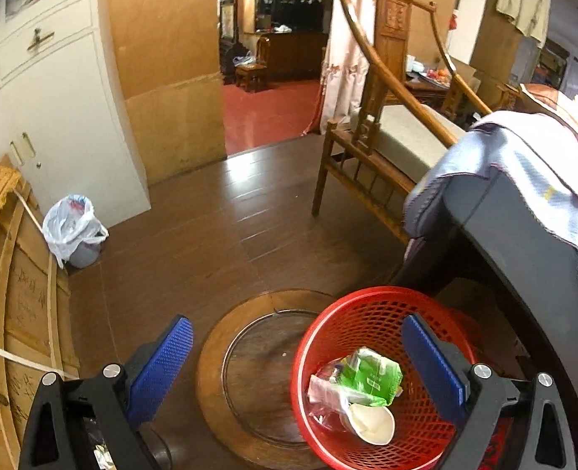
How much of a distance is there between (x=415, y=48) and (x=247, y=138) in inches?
64.90

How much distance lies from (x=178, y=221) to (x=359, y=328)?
3.143 ft

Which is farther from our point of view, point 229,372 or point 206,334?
point 206,334

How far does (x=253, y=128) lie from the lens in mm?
1833

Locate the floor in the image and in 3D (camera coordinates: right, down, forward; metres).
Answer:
(222, 235), at (-0.267, -0.001, 1.011)

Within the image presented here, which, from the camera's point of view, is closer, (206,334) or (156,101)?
(206,334)

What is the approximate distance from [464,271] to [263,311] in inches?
12.38

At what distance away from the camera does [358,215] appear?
1.115m

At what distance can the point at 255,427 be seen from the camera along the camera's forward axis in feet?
0.986

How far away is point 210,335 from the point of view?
38.3 centimetres

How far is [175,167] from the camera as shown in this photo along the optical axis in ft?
4.393

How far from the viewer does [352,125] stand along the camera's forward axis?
28.81 inches

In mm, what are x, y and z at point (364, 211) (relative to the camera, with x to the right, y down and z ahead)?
(338, -106, 1129)

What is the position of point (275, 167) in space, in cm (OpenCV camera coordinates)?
(-7.4, -35.9, 135.0)

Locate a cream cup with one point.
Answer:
[370, 423]

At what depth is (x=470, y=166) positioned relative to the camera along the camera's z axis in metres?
0.156

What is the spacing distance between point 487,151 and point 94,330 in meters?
1.071

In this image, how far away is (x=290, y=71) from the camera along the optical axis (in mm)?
2718

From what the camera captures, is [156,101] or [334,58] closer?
[156,101]

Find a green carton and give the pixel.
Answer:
(370, 377)
